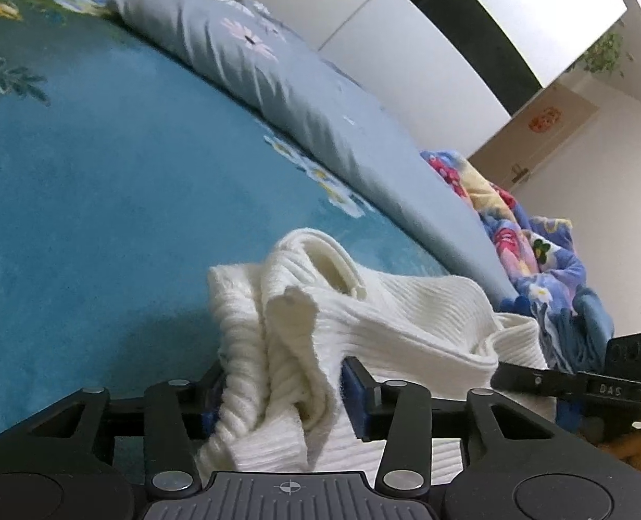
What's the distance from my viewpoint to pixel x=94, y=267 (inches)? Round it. 6 in
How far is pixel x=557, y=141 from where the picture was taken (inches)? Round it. 114 in
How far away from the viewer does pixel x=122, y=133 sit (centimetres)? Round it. 25 cm
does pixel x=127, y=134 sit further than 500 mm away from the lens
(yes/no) No
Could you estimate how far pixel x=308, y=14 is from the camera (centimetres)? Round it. 159 cm
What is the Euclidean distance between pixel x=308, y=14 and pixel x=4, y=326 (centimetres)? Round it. 190 cm
